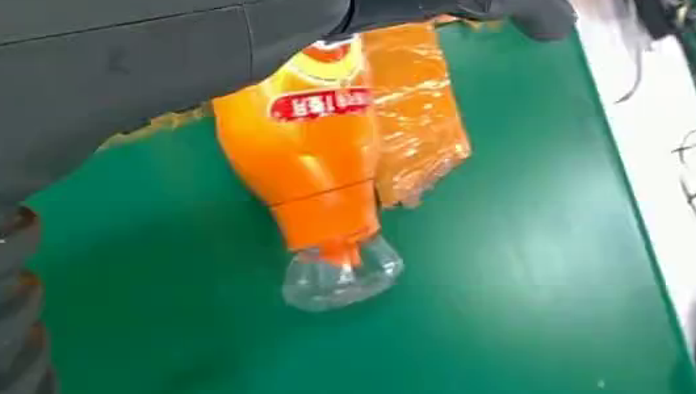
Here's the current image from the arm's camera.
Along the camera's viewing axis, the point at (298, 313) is 13.6 inches out.
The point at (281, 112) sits 12.1 inches from the camera.
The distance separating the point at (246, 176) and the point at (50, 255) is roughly 3.9 inches.
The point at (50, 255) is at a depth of 10.4 inches.
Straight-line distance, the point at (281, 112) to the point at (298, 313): 4.7 inches.
